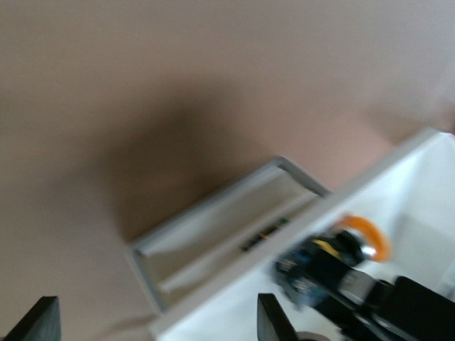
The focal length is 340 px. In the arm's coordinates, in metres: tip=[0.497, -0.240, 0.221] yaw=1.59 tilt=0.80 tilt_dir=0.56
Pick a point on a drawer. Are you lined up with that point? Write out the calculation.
Drawer: at (420, 189)
Going straight down, the gripper lands at: (55, 98)
Gap right in the image: about 0.281 m
Gap up in the image: about -0.074 m
Image right, in the arm's axes = (cos(yaw), sin(yaw)) = (cos(1.59), sin(1.59)) = (-0.019, 1.000)
Image up, in the arm's axes = (-sin(yaw), cos(yaw)) = (-1.000, -0.019)
Move = gap right * image right + gap up * image up = 0.281 * (-0.019, 1.000) + (-0.074) * (-1.000, -0.019) = (0.069, 0.282) m
Target = tip + move = (0.497, -0.240) + (0.069, 0.282) = (0.566, 0.042) m
Length of the move = sqrt(0.069^2 + 0.282^2) = 0.290 m
Lined up (within 0.02 m)? 0.290 >= 0.02, so no
